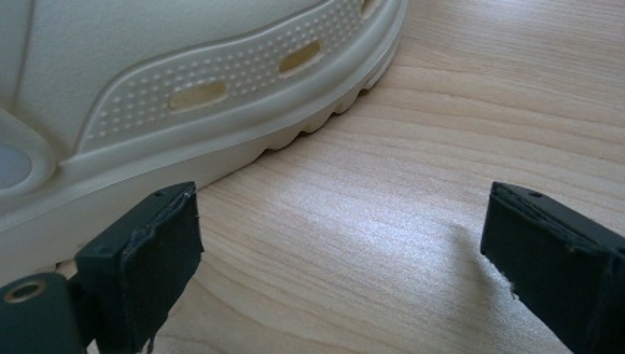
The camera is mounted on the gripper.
Depth estimate for the point at (167,260), please. 6.9 centimetres
What's the length of the vector from the point at (103,39) to the point at (167,260)? 5.6 centimetres
I want to know how far the point at (269,65) is from the camera. 10.2 centimetres
quick q: the point at (103,39) under 6 centimetres from the cam? Return a boolean. false
